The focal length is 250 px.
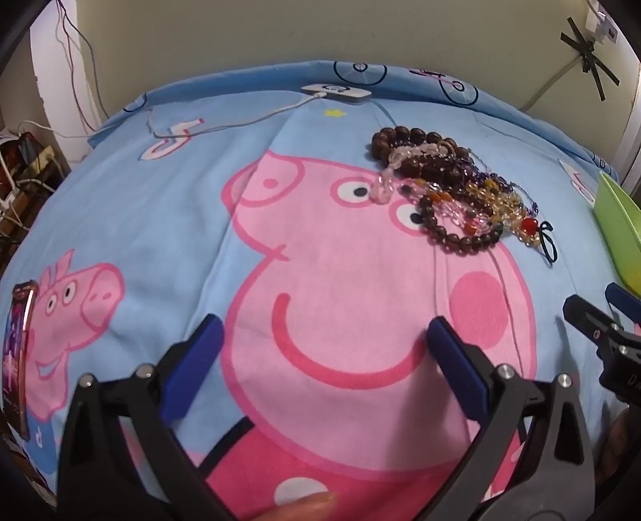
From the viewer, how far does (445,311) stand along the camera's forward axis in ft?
0.380

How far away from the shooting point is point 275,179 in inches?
7.05

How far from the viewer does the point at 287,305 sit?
0.120 meters

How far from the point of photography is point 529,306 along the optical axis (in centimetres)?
11.3

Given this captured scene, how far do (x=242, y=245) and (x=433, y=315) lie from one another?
0.374ft

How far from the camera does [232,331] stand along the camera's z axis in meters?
0.111

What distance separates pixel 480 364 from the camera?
0.068 metres

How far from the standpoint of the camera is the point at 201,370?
0.083 meters

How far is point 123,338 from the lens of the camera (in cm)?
10.2

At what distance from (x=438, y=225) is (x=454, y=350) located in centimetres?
8.9

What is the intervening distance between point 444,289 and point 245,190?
0.485ft

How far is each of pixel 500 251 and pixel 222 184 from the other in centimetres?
21.1

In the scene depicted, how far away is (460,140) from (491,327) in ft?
0.734

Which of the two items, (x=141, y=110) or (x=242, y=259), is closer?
(x=242, y=259)

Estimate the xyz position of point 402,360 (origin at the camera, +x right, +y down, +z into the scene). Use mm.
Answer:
(36, 49, 102)

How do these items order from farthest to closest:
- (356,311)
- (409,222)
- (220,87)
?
(220,87), (409,222), (356,311)

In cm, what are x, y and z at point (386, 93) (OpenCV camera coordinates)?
(9.6, -24.4, 31.1)

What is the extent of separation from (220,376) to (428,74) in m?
0.435

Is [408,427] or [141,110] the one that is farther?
[141,110]

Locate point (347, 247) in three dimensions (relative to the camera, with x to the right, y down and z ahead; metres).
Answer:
(0.014, -0.004, 0.141)

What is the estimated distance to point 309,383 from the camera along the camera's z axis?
0.097 meters

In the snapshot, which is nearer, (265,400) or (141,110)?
(265,400)

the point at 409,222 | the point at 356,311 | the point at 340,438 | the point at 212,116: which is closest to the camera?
the point at 340,438
